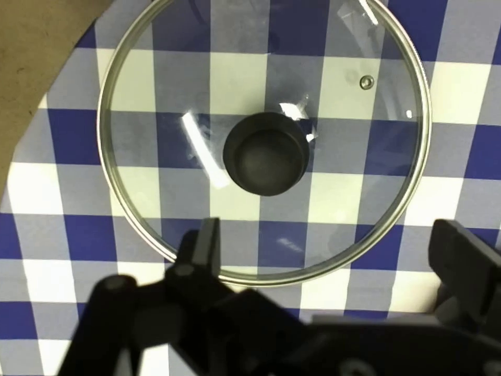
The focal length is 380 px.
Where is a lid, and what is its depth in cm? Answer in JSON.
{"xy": [265, 123], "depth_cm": 24.3}
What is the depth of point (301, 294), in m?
0.34
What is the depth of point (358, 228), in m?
0.32
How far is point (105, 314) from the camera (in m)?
0.10
